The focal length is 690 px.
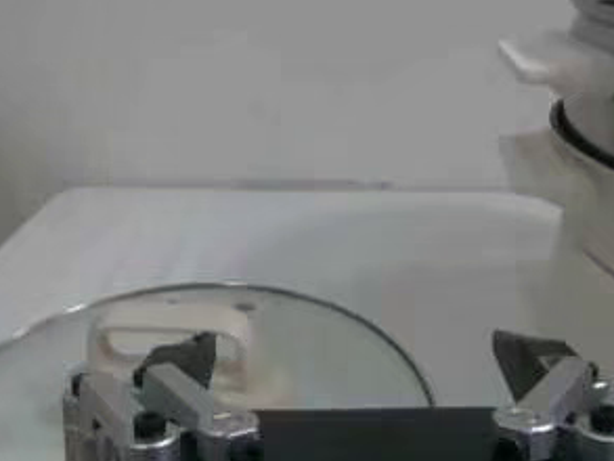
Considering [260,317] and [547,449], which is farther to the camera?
[260,317]

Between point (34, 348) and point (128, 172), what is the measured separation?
0.295m

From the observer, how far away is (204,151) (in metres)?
0.695

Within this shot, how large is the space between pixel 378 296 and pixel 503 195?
0.231 metres

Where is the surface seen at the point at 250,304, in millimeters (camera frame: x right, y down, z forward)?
(-39, 51, 488)

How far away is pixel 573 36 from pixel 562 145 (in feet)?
0.182

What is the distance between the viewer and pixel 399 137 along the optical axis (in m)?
0.673

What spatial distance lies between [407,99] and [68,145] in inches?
13.62

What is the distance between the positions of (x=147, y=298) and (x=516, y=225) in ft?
1.060

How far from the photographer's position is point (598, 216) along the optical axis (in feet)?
1.101

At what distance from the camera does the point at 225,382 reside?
364 mm

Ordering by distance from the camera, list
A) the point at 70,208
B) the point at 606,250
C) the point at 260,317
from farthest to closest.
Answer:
the point at 70,208
the point at 260,317
the point at 606,250

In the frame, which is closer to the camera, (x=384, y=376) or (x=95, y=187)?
(x=384, y=376)

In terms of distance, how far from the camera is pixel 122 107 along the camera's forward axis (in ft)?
2.242

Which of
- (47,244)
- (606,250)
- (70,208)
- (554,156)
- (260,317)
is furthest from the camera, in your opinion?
(70,208)

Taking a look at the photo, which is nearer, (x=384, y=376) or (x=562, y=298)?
(x=562, y=298)

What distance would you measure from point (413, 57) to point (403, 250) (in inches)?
7.55

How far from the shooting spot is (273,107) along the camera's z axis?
2.203 feet

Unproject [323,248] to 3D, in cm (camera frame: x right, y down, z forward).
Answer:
(1.4, 1.4, 57.5)

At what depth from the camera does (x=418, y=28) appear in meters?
0.629

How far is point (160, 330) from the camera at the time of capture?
14.19 inches

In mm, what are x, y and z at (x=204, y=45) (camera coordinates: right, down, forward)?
(-98, -177, 651)

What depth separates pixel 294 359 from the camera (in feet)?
1.424
